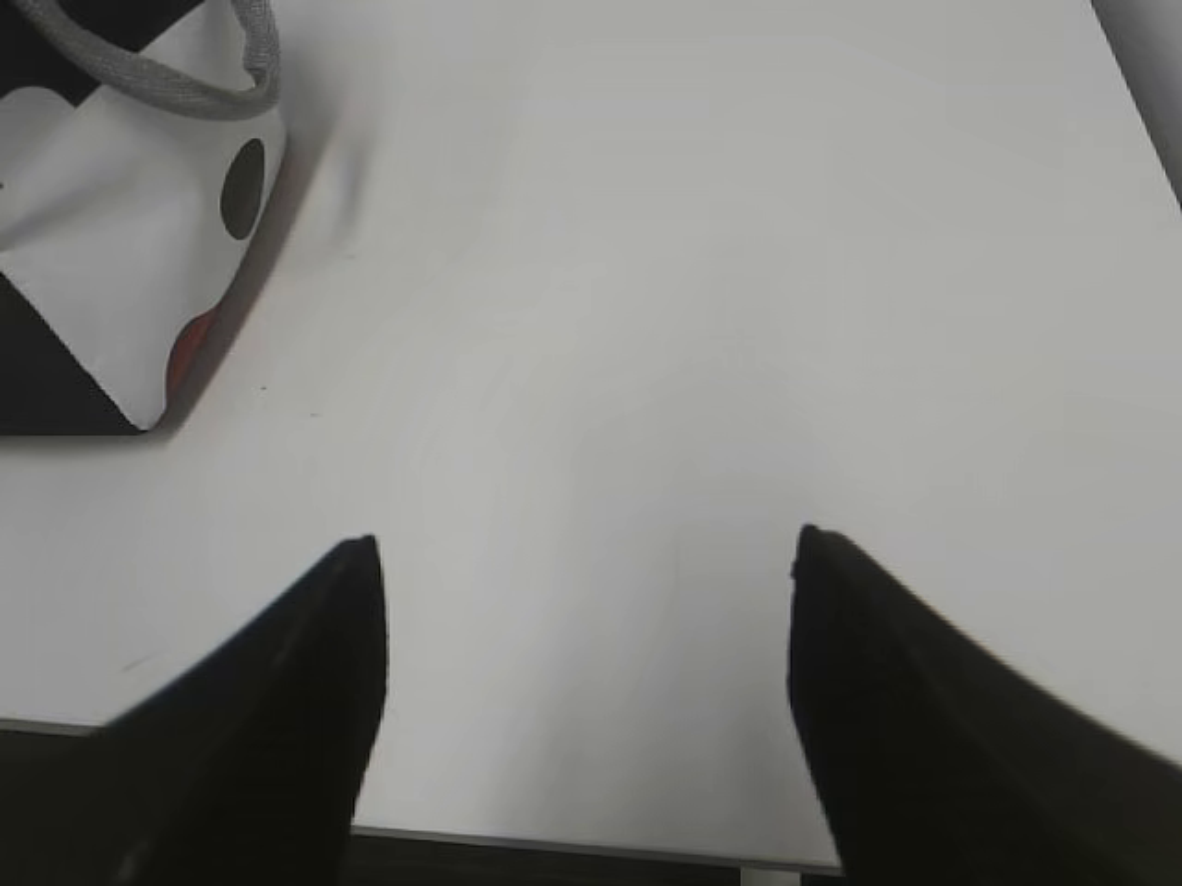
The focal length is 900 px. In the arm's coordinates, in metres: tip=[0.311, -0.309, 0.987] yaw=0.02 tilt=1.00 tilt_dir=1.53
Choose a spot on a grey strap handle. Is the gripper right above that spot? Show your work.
Grey strap handle: at (141, 78)
Going straight down, the gripper lands at: (511, 846)
Offset right in the picture ≈ -0.145 m
Offset up in the picture ≈ 0.239 m
Picture right, in the arm's axes = (cos(yaw), sin(yaw)) = (cos(0.02), sin(0.02)) = (1.000, 0.020)
Picture up, in the arm's axes = (-sin(yaw), cos(yaw)) = (-0.020, 1.000)
Move = offset right * picture right + offset up * picture up = -0.145 * (1.000, 0.020) + 0.239 * (-0.020, 1.000) = (-0.150, 0.236) m
Target = tip + move = (0.311, -0.309) + (-0.150, 0.236) = (0.161, -0.073) m
Length of the move = sqrt((-0.150)^2 + 0.236^2) = 0.280 m
Lined up (within 0.02 m)? 0.280 >= 0.02, so no
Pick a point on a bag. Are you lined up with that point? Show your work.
Bag: at (137, 165)
Going straight down, the gripper lands at: (511, 846)
Offset right in the picture ≈ -0.156 m
Offset up in the picture ≈ 0.233 m
Picture right, in the arm's axes = (cos(yaw), sin(yaw)) = (cos(0.02), sin(0.02)) = (1.000, 0.020)
Picture up, in the arm's axes = (-sin(yaw), cos(yaw)) = (-0.020, 1.000)
Move = offset right * picture right + offset up * picture up = -0.156 * (1.000, 0.020) + 0.233 * (-0.020, 1.000) = (-0.161, 0.230) m
Target = tip + move = (0.311, -0.309) + (-0.161, 0.230) = (0.150, -0.079) m
Length of the move = sqrt((-0.161)^2 + 0.230^2) = 0.281 m
Lined up (within 0.02 m)? 0.281 >= 0.02, so no
